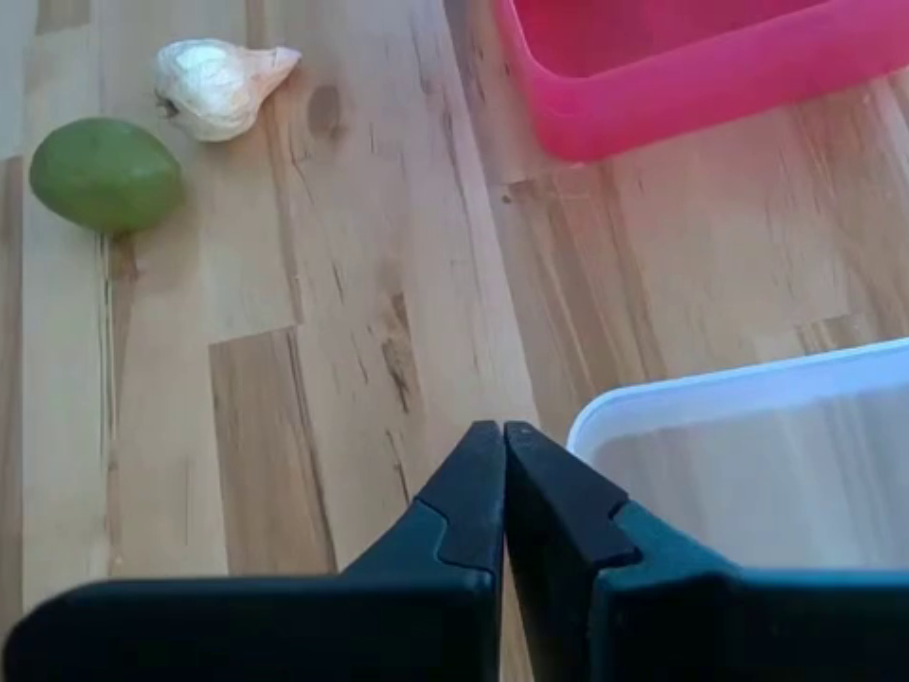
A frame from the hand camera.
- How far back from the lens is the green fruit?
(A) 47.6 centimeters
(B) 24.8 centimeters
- B
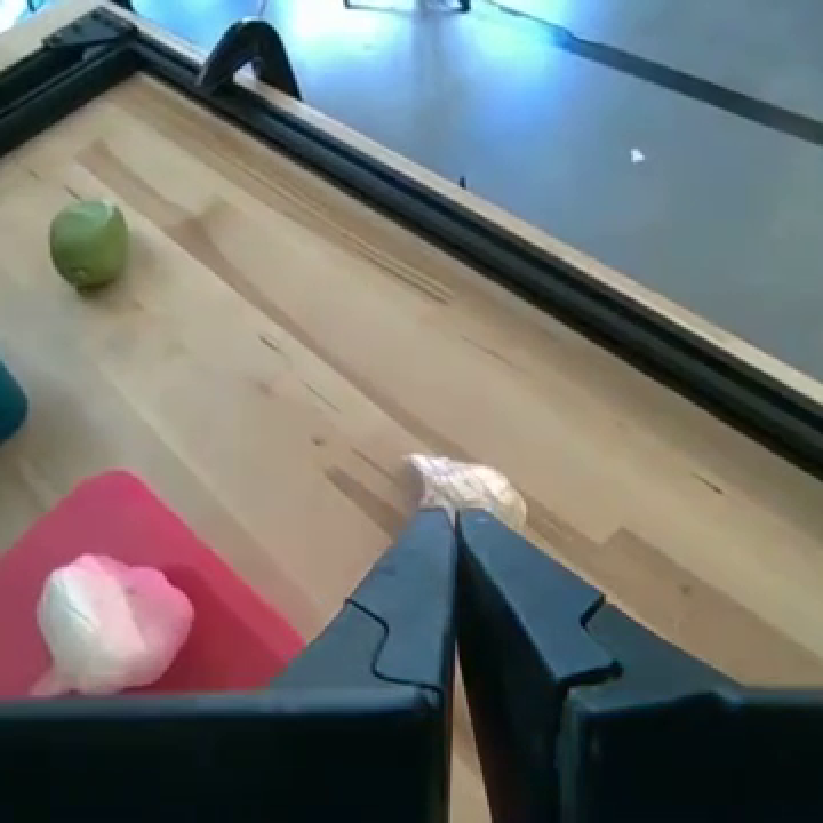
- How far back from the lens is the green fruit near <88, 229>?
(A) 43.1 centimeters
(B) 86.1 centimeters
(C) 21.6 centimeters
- A
